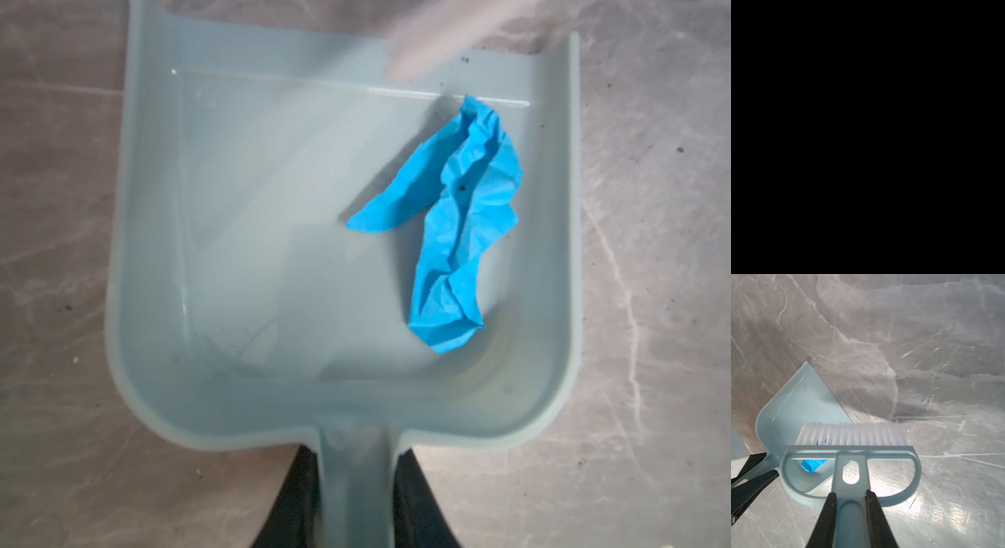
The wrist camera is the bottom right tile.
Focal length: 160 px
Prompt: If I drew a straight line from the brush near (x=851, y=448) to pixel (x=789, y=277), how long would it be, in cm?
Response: 23.4 centimeters

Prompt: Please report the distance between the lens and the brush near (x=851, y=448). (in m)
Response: 0.119 meters

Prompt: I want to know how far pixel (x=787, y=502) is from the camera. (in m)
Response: 0.237 meters

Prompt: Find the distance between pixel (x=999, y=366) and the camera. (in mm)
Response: 157 millimeters

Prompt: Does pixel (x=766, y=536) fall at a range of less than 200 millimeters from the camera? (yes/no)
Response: no

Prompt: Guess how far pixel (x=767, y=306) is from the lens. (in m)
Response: 0.220 meters

